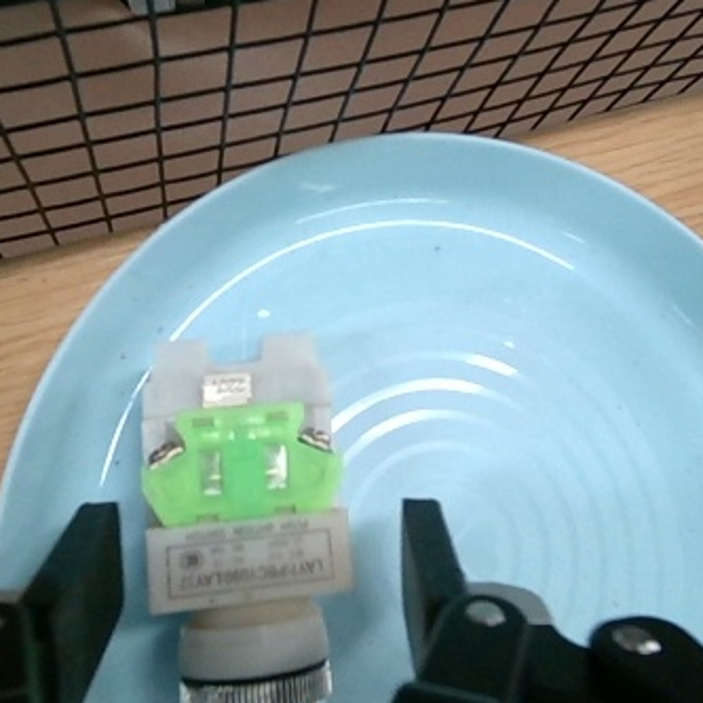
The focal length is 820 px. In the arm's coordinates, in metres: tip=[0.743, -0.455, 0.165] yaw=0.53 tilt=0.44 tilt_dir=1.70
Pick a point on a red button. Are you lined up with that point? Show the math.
Red button: at (245, 497)
Where the gripper would land: (261, 542)
Gap right in the image ~ -0.004 m
Gap up in the image ~ 0.009 m
Image right, in the arm's axes = (cos(yaw), sin(yaw)) = (cos(0.53), sin(0.53)) = (0.863, 0.506)
Image up, in the arm's axes = (-sin(yaw), cos(yaw)) = (-0.506, 0.863)
Move = gap right * image right + gap up * image up = -0.004 * (0.863, 0.506) + 0.009 * (-0.506, 0.863) = (-0.008, 0.006) m
Goal = tip + move = (0.743, -0.455) + (-0.008, 0.006) = (0.735, -0.449) m
Distance to move = sqrt((-0.008)**2 + 0.006**2) = 0.010 m
Lined up (within 0.02 m)? 0.010 < 0.02, so yes
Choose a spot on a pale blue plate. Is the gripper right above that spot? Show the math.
Pale blue plate: at (579, 414)
Where the gripper would land: (261, 542)
Gap right in the image ~ 0.078 m
Gap up in the image ~ 0.027 m
Image right, in the arm's axes = (cos(yaw), sin(yaw)) = (cos(0.53), sin(0.53)) = (0.863, 0.506)
Image up, in the arm's axes = (-sin(yaw), cos(yaw)) = (-0.506, 0.863)
Move = gap right * image right + gap up * image up = 0.078 * (0.863, 0.506) + 0.027 * (-0.506, 0.863) = (0.054, 0.063) m
Goal = tip + move = (0.743, -0.455) + (0.054, 0.063) = (0.797, -0.392) m
Distance to move = sqrt(0.054**2 + 0.063**2) = 0.083 m
Lined up (within 0.02 m)? 0.083 >= 0.02, so no
